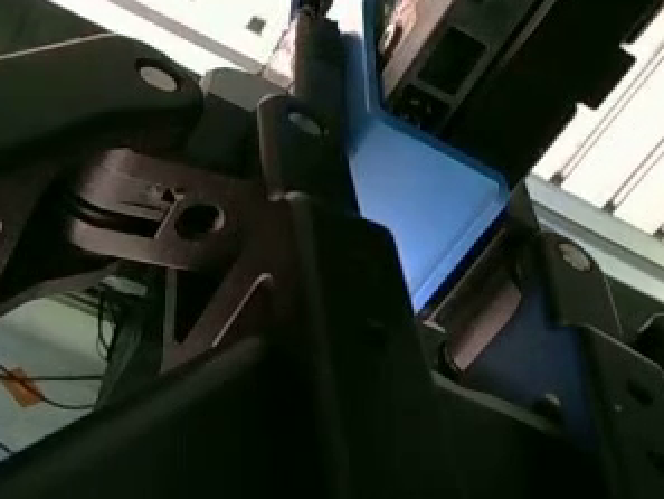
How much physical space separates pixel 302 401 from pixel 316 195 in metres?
0.033

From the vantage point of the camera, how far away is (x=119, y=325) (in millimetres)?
1418

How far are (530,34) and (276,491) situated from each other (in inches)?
3.10

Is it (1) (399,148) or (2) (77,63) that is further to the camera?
(1) (399,148)

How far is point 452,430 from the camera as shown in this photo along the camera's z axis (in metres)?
0.088

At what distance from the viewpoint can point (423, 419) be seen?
0.260ft

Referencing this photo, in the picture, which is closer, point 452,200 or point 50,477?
point 50,477

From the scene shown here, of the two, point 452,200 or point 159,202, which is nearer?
point 159,202

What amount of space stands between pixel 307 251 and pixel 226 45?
403 mm

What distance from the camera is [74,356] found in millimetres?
1522

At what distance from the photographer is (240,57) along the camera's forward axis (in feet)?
1.564

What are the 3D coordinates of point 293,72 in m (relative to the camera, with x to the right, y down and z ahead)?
(-0.006, -0.028, 0.139)

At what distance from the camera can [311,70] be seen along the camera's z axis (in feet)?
0.453

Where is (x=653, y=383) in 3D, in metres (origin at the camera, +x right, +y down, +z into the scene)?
(0.037, 0.015, 0.102)

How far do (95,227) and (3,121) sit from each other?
20 millimetres

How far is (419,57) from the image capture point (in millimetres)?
129

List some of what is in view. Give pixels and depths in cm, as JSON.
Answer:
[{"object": "blue rail", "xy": [434, 236], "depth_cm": 13.7}]

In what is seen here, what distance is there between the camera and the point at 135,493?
6.7 centimetres
